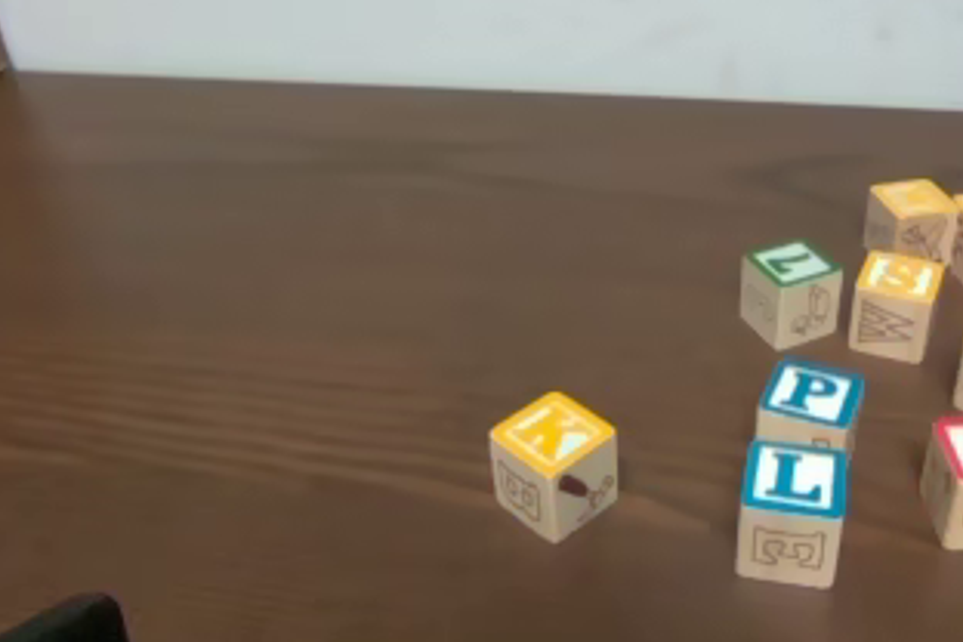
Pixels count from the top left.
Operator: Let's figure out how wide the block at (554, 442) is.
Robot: 4.5 centimeters.
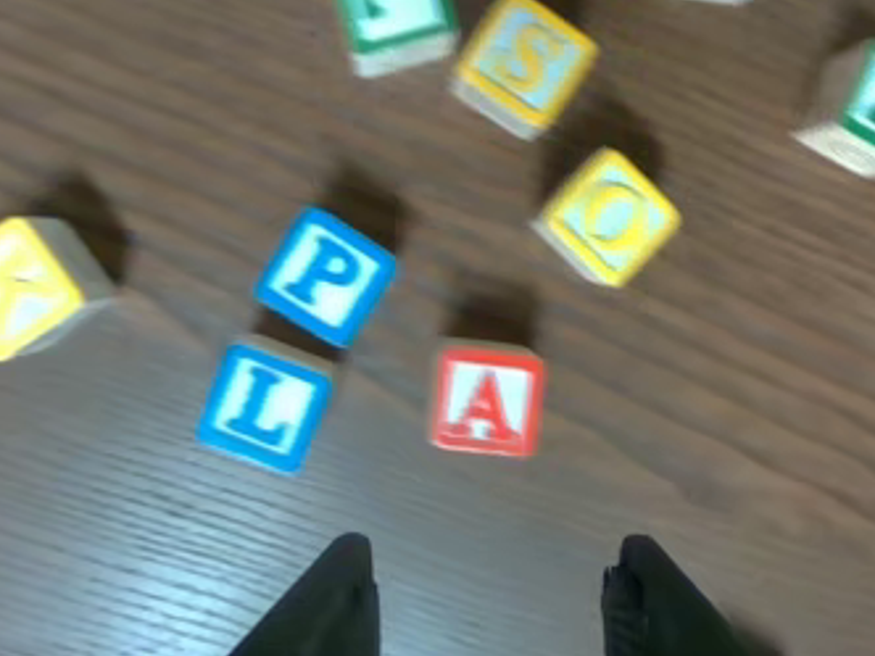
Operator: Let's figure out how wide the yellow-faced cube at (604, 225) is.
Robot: 3.2 centimeters.
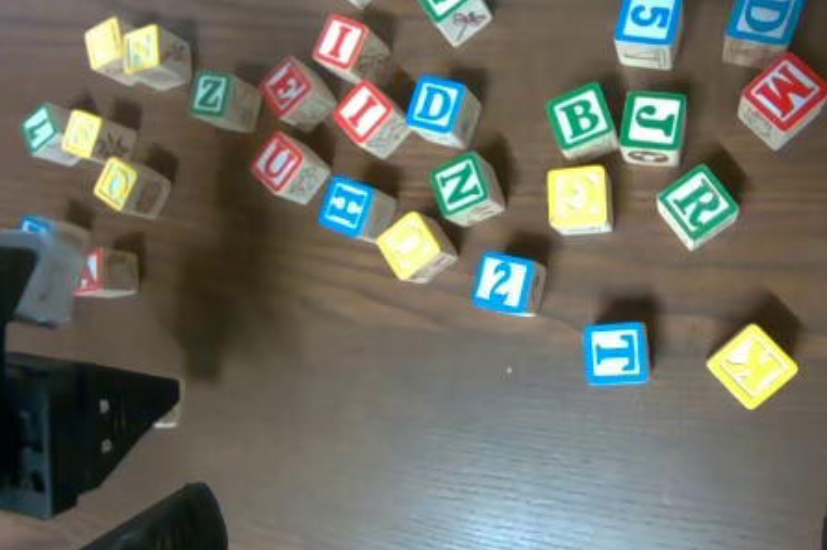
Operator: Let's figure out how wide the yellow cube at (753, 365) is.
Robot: 3.0 centimeters.
